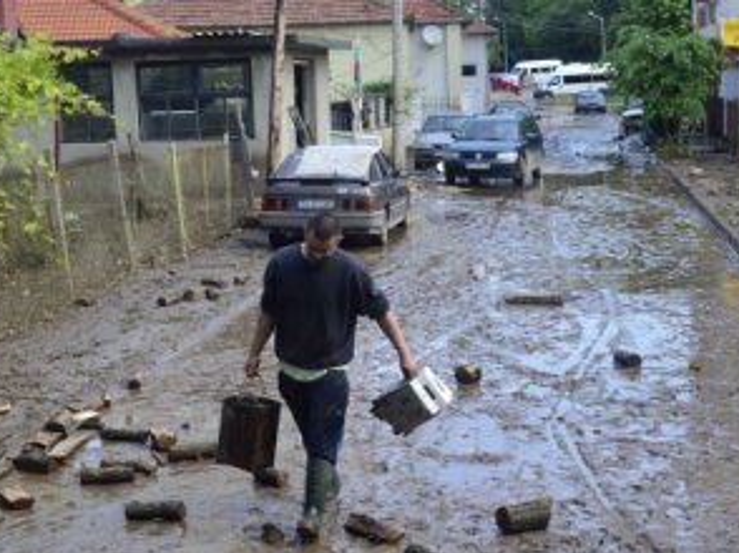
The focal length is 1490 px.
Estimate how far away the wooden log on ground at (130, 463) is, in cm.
915.6
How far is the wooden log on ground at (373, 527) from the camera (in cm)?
767.2
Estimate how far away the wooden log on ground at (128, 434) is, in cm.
996.9
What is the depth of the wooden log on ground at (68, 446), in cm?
965.6
